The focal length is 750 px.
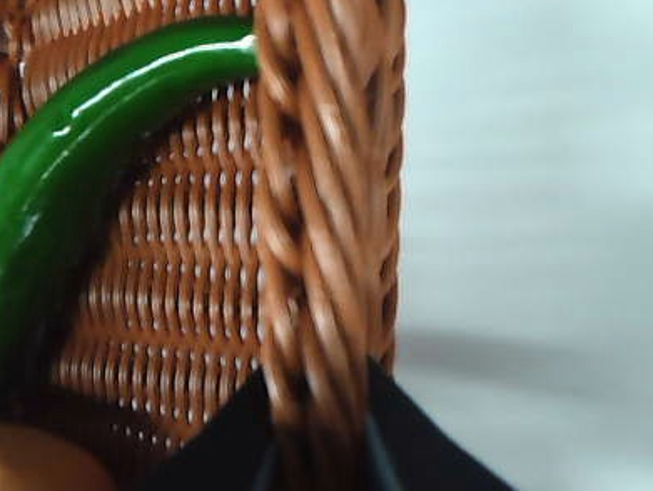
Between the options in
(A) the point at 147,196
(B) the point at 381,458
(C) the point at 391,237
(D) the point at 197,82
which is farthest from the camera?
(A) the point at 147,196

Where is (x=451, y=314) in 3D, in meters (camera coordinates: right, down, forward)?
(0.039, 0.021, 0.233)

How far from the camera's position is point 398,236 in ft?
0.47

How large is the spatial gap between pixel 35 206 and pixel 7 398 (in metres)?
0.06

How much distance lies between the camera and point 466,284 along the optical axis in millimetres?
231

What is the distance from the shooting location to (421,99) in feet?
0.83

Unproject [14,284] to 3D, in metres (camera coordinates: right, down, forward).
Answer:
(-0.080, 0.010, 0.192)

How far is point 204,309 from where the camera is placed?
0.633 feet

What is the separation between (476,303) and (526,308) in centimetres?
1.5

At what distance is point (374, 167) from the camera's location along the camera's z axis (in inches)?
4.40

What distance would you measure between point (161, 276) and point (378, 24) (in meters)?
0.11

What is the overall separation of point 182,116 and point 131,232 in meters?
0.04

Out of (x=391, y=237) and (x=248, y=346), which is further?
(x=248, y=346)

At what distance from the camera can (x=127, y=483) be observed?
0.667 feet

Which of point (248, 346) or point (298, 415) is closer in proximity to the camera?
point (298, 415)

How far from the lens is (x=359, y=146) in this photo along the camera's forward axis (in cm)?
10.5

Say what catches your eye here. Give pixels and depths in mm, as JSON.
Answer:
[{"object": "long glossy green cucumber", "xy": [57, 226], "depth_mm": 193}]

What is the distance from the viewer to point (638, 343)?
0.663 feet
